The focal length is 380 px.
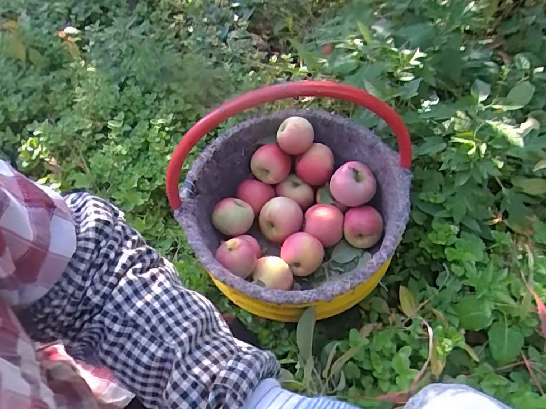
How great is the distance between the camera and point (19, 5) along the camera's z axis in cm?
135.7

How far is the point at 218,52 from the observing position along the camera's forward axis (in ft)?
3.660

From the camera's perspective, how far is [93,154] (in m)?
0.843

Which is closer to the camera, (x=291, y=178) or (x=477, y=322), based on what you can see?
(x=477, y=322)

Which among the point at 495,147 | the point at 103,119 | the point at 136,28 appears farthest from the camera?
the point at 136,28

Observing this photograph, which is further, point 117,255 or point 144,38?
point 144,38

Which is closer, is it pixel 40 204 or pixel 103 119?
pixel 40 204

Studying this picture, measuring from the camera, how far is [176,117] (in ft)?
3.012

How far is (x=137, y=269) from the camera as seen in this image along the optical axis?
327 mm

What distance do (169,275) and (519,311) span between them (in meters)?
0.466

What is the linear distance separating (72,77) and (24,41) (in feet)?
0.580

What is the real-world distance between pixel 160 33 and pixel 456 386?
124.1cm

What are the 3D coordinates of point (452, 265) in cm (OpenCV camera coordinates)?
(27.7, 9.4, 58.4)

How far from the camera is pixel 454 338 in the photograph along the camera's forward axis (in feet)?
1.702

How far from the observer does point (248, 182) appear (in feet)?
2.545

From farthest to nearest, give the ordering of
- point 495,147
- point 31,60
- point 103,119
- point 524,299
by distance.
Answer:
point 31,60 > point 103,119 > point 495,147 > point 524,299

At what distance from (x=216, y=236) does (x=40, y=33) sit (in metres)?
0.939

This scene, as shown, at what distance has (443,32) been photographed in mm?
717

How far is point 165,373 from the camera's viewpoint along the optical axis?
292 mm

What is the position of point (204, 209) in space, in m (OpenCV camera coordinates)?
(-0.127, 0.009, 0.706)

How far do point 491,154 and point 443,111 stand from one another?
0.109 metres

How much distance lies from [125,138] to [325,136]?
1.491 ft

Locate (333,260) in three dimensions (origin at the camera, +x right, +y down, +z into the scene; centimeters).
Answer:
(11.3, 10.5, 71.4)
